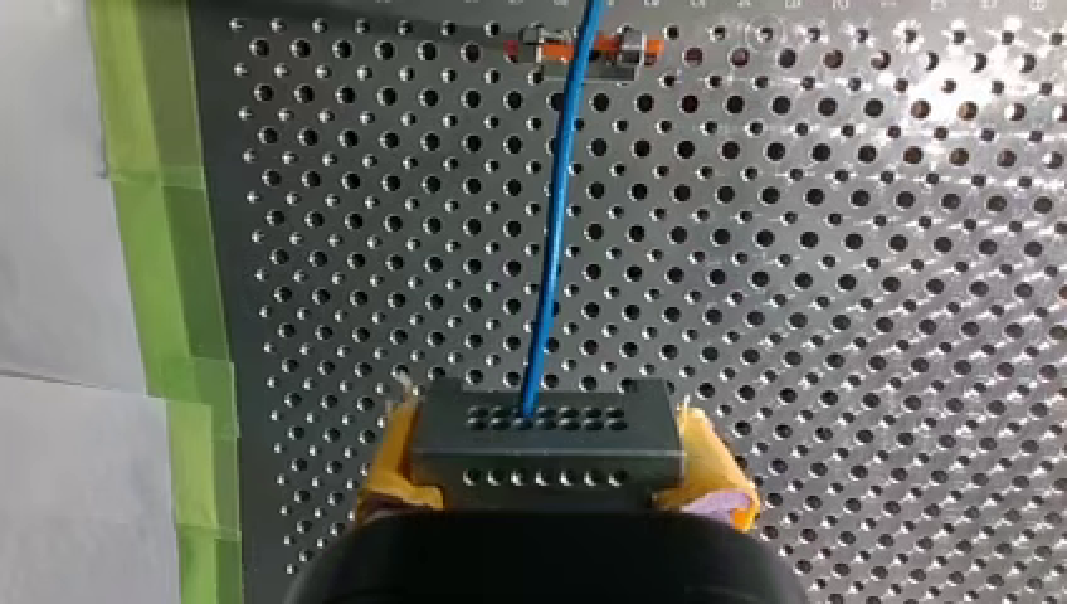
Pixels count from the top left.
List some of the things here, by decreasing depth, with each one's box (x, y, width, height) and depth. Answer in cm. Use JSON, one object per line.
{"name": "white paper sheet", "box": [0, 378, 179, 226], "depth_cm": 46.1}
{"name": "white paper sheet", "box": [0, 0, 143, 393], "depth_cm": 41.2}
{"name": "green tape", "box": [91, 0, 151, 604], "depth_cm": 37.2}

